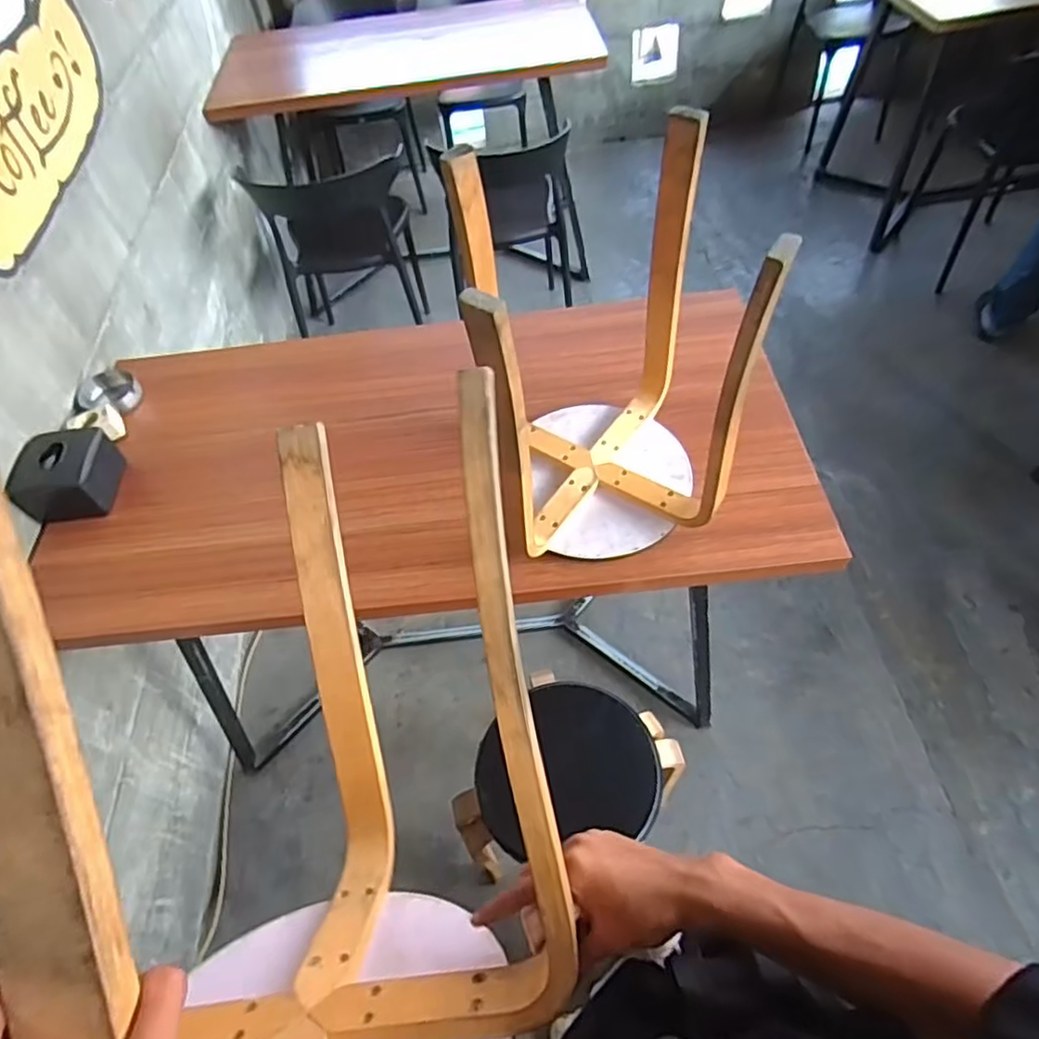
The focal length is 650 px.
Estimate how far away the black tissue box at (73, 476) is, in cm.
101.1
